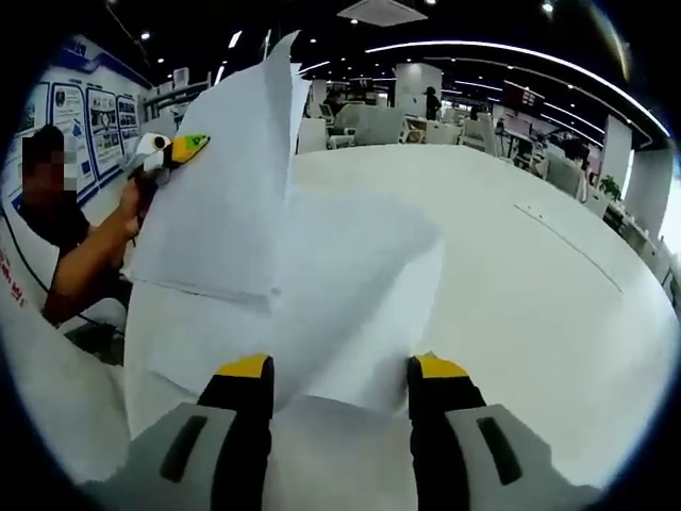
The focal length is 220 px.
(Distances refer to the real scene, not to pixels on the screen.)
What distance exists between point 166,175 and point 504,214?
0.486 m

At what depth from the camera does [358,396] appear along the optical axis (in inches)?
4.07

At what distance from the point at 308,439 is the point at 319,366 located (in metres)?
0.044

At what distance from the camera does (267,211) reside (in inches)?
6.72

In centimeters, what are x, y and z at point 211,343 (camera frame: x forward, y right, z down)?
(12.5, -8.8, 5.8)

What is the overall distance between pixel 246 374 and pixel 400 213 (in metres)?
0.233

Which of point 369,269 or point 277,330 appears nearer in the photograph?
point 277,330

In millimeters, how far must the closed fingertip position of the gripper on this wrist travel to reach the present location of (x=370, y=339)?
10

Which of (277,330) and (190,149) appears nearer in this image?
(277,330)

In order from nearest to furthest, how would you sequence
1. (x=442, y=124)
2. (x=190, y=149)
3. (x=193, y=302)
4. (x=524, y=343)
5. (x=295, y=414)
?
(x=295, y=414) → (x=524, y=343) → (x=193, y=302) → (x=190, y=149) → (x=442, y=124)

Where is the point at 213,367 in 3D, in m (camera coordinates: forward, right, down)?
(0.111, -0.080, 0.069)

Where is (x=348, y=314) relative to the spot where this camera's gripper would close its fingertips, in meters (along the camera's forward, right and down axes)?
(0.020, -0.006, -0.017)

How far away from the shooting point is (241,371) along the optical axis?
0.262 feet

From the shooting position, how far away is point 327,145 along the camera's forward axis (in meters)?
1.976

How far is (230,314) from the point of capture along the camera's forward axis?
14.5 centimetres

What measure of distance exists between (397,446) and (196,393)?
0.117 metres

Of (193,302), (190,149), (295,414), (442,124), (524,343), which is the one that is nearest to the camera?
(295,414)

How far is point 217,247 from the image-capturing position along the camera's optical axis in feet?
0.568

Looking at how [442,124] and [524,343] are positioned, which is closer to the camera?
[524,343]

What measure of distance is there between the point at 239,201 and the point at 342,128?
285.2cm

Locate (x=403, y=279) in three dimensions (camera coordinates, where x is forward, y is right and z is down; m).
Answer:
(0.174, 0.050, 0.017)

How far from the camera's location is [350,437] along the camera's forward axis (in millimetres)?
85

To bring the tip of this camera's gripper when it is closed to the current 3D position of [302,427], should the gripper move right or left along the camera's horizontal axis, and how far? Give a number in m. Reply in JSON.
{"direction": "left", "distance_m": 0.031}

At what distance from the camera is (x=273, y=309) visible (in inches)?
5.93

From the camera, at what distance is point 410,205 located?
281 millimetres

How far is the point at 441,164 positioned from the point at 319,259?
0.461 m

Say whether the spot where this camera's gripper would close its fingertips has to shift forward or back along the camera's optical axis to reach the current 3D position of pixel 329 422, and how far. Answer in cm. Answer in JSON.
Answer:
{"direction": "back", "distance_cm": 3.5}
